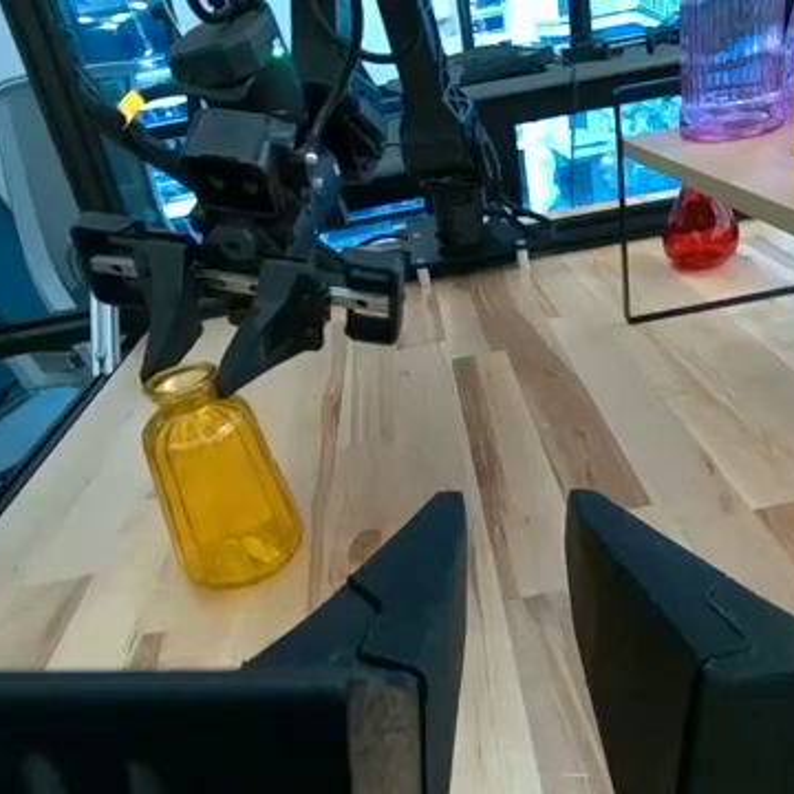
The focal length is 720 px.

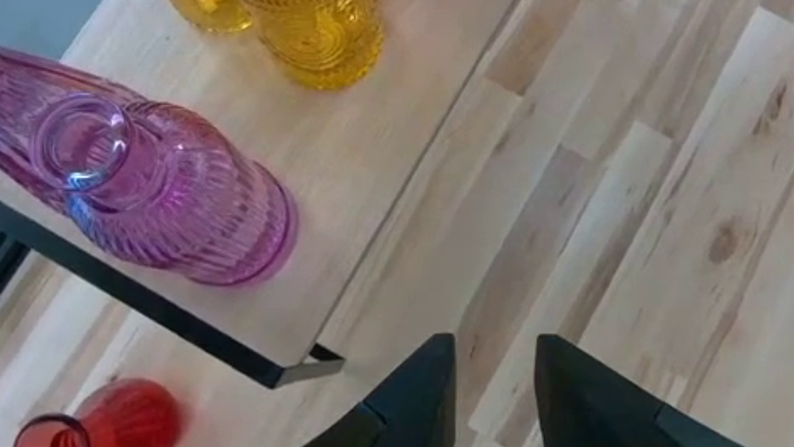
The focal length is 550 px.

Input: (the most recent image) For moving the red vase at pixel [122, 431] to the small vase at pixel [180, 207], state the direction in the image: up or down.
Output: up
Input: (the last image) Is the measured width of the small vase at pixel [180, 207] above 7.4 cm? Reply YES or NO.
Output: NO
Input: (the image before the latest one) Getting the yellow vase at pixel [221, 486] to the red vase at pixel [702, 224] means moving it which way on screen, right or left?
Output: right
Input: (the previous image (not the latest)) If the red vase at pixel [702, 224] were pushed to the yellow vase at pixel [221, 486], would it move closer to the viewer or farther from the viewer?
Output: closer
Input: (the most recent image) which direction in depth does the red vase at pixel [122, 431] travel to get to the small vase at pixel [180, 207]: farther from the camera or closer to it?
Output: closer
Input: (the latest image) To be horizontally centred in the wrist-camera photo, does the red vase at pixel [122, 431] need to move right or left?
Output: right
